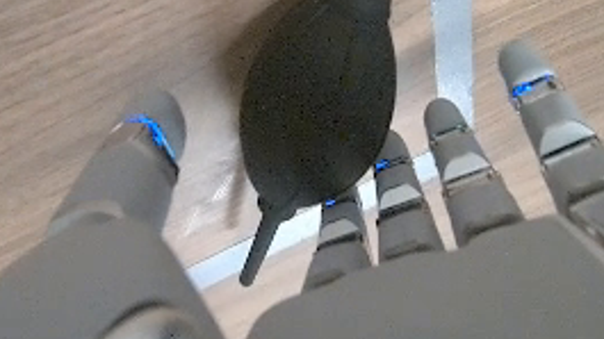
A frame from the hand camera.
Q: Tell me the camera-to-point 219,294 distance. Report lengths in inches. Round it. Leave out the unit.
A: 11
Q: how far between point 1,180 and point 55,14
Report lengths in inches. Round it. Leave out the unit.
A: 3
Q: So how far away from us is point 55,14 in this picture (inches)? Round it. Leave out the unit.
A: 6
